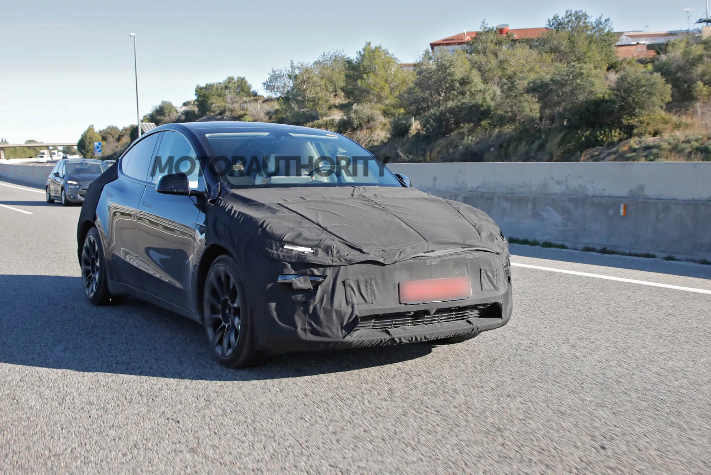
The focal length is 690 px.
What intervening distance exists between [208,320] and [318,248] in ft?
3.78

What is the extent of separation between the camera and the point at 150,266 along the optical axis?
17.6ft

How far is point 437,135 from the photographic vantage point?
3572cm

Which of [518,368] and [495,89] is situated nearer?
[518,368]

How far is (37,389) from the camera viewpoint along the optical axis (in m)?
4.13

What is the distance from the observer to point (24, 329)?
5.60m

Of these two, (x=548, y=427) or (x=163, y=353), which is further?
(x=163, y=353)

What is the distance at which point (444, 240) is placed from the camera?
4156mm

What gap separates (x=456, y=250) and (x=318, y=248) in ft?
2.82

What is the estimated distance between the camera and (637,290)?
718cm

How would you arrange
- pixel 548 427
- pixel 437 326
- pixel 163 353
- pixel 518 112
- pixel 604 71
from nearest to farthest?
pixel 548 427 < pixel 437 326 < pixel 163 353 < pixel 518 112 < pixel 604 71

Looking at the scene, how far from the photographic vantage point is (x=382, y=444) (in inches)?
128

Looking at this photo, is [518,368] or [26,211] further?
[26,211]

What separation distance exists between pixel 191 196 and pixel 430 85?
36.0m

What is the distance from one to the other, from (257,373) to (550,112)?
2846cm

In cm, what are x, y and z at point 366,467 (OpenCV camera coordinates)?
(5, 100, 300)

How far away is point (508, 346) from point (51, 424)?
3.01m

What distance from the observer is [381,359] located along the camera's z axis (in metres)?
4.64

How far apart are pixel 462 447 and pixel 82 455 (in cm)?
175

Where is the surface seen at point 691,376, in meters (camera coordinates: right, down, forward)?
(2.10, 0.87, 4.33)

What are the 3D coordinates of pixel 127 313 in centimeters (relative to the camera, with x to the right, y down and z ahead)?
(-205, 68, 621)

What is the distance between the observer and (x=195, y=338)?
525 cm

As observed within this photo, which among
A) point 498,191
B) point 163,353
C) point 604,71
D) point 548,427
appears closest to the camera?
point 548,427
